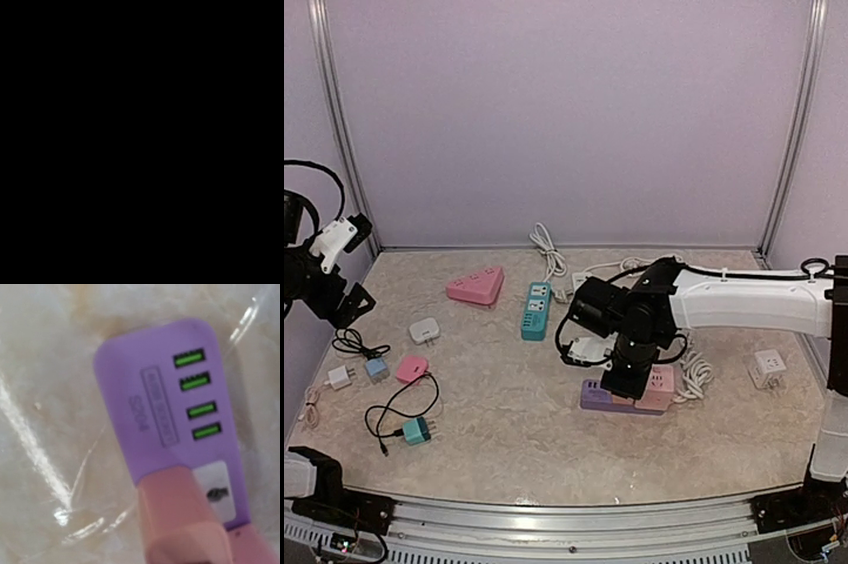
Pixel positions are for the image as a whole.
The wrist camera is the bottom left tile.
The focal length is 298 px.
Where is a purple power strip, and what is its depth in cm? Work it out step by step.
Pixel: (153, 400)
Edge pixels: (120, 445), (232, 417)
Size in pixels = √((232 − 120)² + (445 − 417)²) = 115 px
Physical size ≈ 4.8 cm
Depth = focal length × physical size / size in pixels = 298 × 4.8 / 115 = 12.4 cm
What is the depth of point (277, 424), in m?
0.16
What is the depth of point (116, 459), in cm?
15.2
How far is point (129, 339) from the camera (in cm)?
10.9
